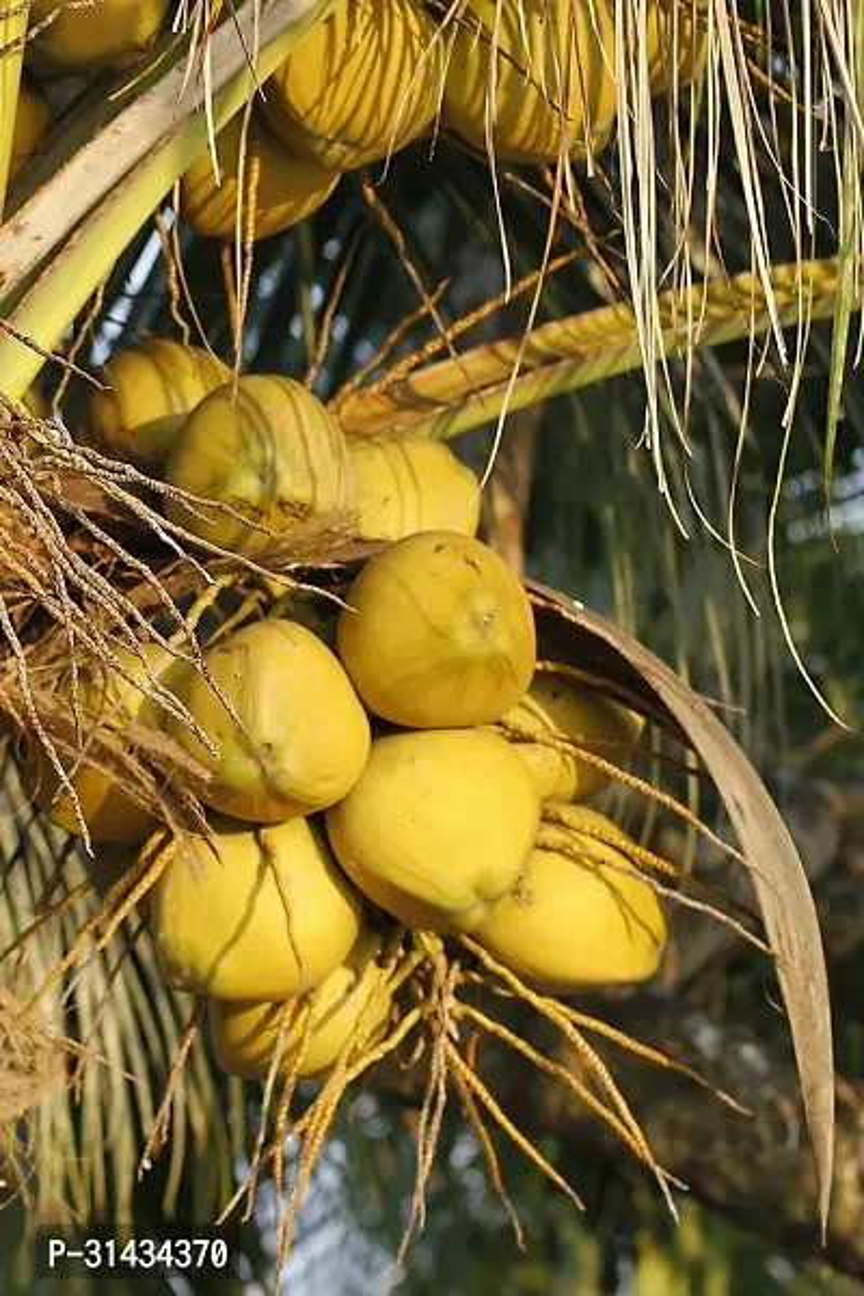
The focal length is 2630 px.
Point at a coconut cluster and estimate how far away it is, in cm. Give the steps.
Pixel: (355, 750)
Edges: (180, 348), (543, 990)
Size in pixels = sqrt((543 - 180)^2 + (990 - 348)^2) = 738 px
Physical size ≈ 63.0 cm
Distance = focal length * physical size / size in pixels = 2630 * 63.0 / 738 = 224.5 cm
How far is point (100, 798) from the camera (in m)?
2.265
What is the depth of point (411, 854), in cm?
220.7
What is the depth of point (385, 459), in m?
2.413
